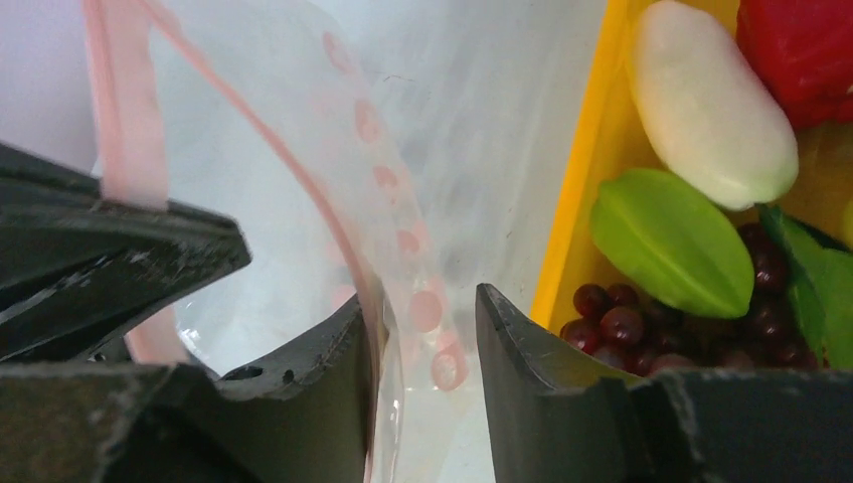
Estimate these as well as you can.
Operator: Does the food located at [672, 239] appear somewhere other than left of the photo's centre?
[1] no
[2] yes
Robot: [2] yes
Operator: If this photo were placed immediately to the left of another photo, would the food located at [672, 239] be closer to the join than to this photo's outer edge?
[1] no
[2] yes
Robot: [2] yes
